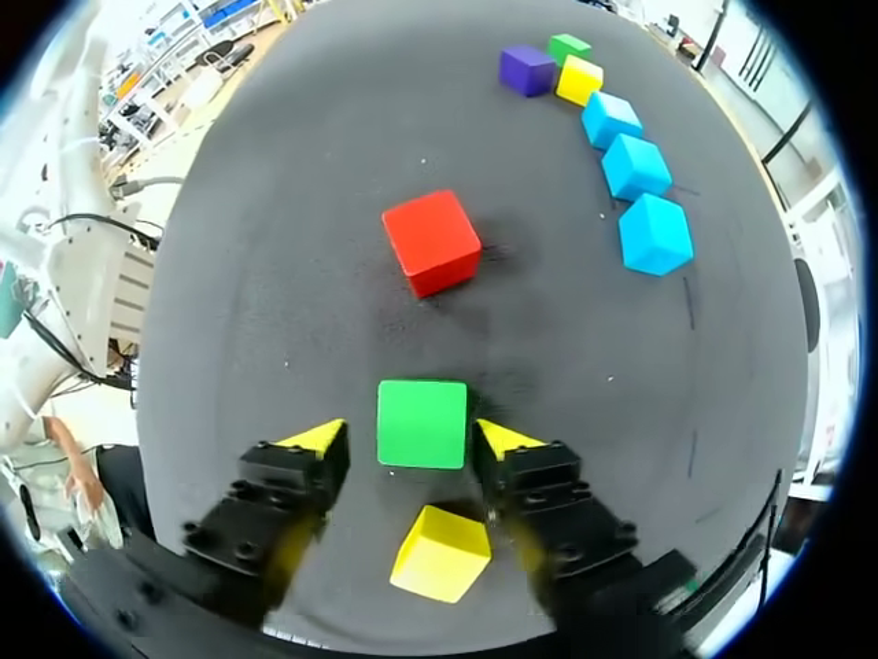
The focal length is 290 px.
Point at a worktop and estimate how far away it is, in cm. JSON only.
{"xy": [275, 206], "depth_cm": 15.1}
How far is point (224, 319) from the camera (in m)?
0.139
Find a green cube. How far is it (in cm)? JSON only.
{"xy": [423, 424], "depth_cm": 9.0}
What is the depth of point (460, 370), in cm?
12.2
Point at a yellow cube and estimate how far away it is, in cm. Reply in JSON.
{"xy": [441, 552], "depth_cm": 7.9}
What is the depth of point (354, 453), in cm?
11.9
